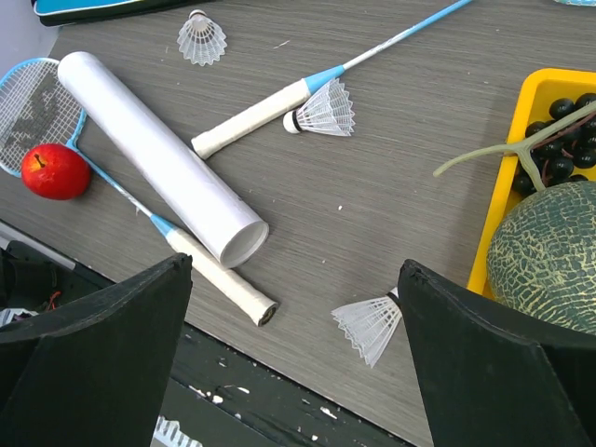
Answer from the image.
From the camera's view, does the racket handle @ (291,97) sit to the right or to the left of the shuttlecock @ (201,37)? -> right
Is the white tube @ (214,213) small enough across to fit between gripper fingers set to 2.4 centimetres? True or false? -> false
For moving the shuttlecock @ (201,37) to the white tube @ (214,213), state the direction in the image: up or down. -> down
For reaching the white tube @ (214,213), does the racket handle @ (291,97) go up or down in the picture? -> down
